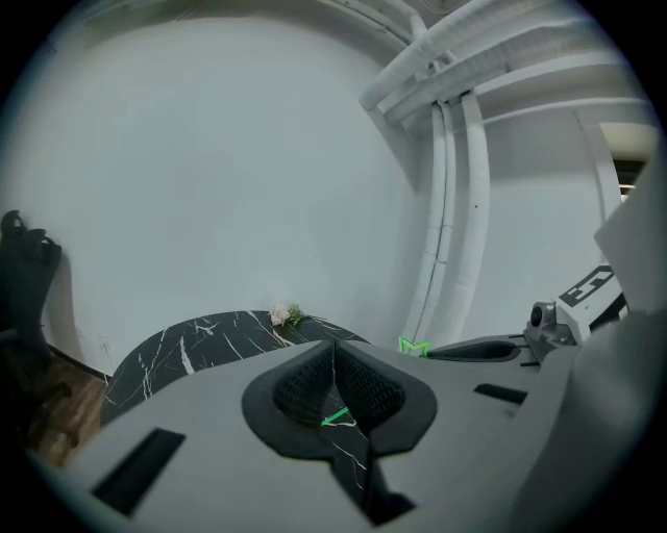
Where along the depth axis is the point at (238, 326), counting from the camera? Maybe 21.9 inches.
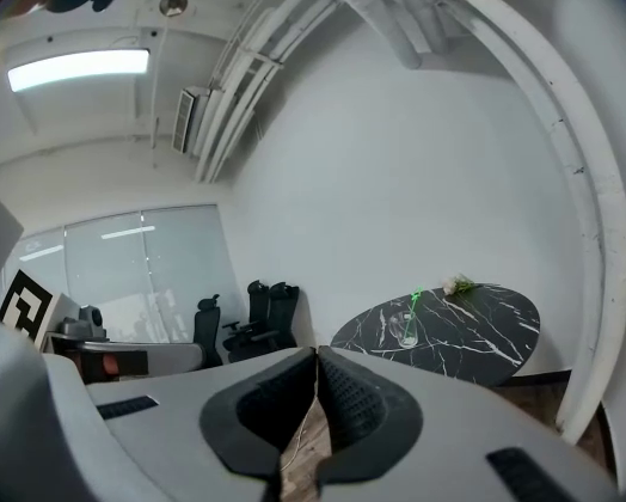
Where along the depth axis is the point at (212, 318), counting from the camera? Maybe 74.2 inches.
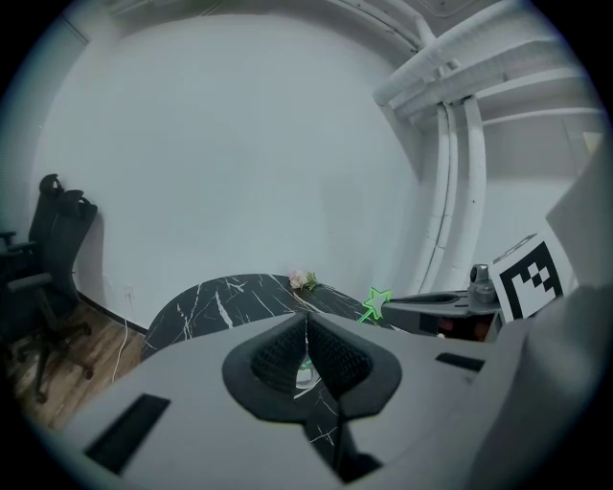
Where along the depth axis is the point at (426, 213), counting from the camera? Maybe 38.6 inches.
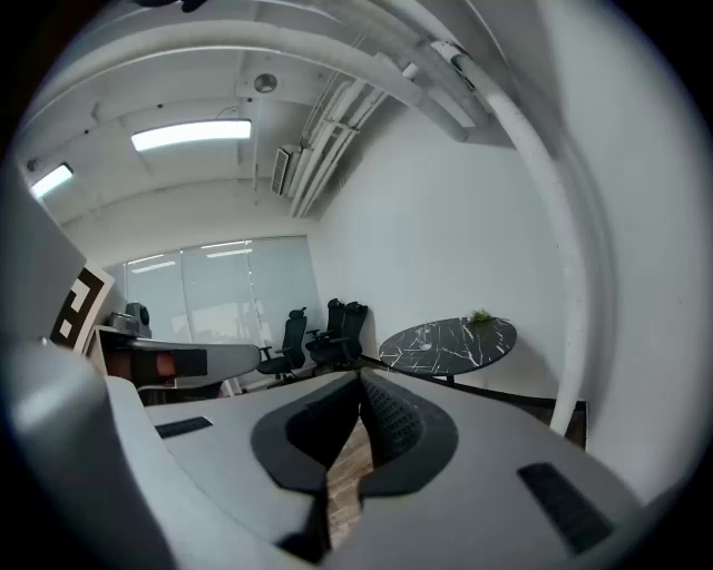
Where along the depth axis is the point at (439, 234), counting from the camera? Maybe 52.6 inches.
